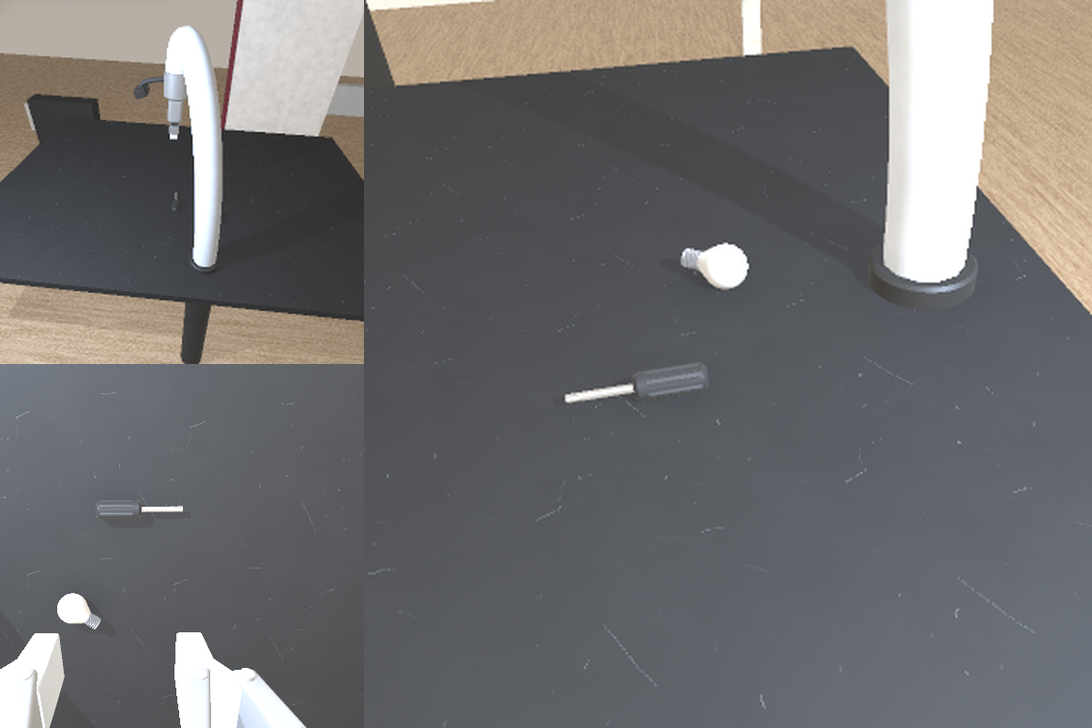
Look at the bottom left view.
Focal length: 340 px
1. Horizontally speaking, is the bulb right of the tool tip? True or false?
False
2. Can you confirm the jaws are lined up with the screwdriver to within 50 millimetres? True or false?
True
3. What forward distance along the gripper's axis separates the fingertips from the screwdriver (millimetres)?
263
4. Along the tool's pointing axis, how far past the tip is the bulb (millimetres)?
246
